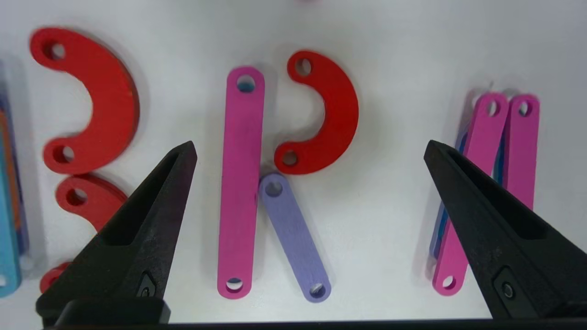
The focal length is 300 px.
The segment joining the pink bar at (x=240, y=183) and the purple bar at (x=296, y=239) has a length of 4.7 cm.
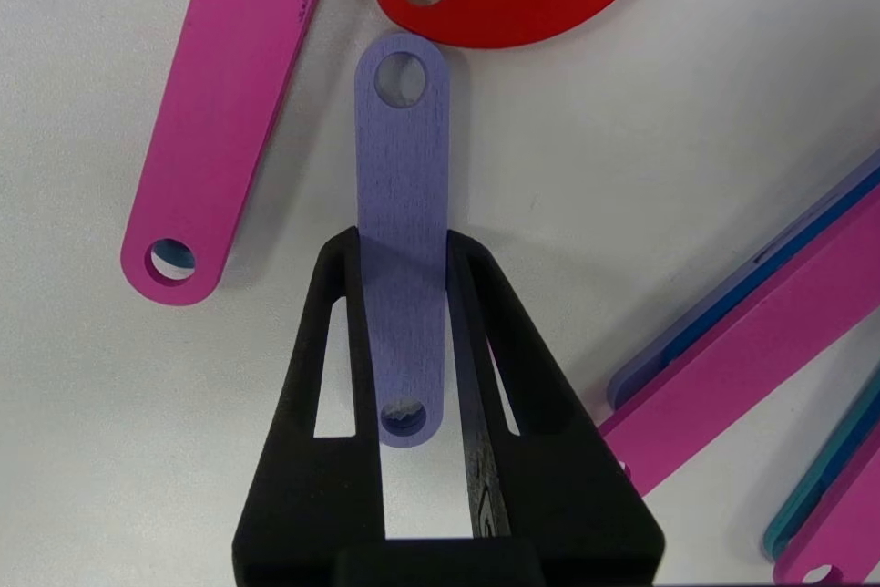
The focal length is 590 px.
The segment joining the purple bar at (x=401, y=224) and the pink flat bar at (x=221, y=115) has a length of 3.9 cm.
